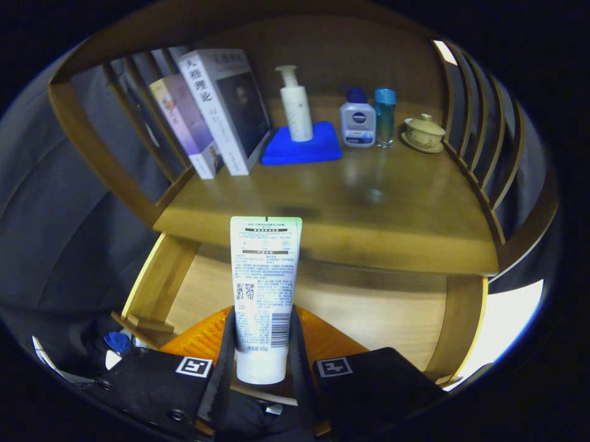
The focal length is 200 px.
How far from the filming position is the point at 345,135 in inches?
12.84

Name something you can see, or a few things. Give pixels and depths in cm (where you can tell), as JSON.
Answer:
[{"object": "wooden table", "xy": [361, 202], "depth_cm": 25.4}, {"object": "folded blue cloth", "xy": [301, 147], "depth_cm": 32.9}, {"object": "white pump bottle", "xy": [296, 105], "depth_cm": 28.8}, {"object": "open wooden drawer", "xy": [361, 307], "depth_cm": 27.8}, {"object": "saucer", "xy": [423, 148], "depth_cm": 30.2}, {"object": "slim clear blue bottle", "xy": [385, 115]}]

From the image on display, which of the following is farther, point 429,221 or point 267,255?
point 429,221

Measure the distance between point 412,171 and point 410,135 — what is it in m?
0.10

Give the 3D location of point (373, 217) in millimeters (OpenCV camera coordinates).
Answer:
(97, -6, 236)

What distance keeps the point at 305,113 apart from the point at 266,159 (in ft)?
0.39

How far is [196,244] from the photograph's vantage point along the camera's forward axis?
36.9 centimetres

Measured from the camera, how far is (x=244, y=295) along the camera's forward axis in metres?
0.10

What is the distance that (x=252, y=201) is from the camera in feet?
0.94

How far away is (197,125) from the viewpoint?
26.7 centimetres

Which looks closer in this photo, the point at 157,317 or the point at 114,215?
the point at 157,317

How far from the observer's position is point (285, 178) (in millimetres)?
309

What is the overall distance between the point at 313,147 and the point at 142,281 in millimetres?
384

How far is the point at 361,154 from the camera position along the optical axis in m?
0.33

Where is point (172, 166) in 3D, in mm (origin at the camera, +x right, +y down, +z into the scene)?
(-223, -120, 311)

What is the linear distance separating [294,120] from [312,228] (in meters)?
0.23

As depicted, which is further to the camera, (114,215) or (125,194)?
(114,215)

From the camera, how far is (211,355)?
0.07 meters
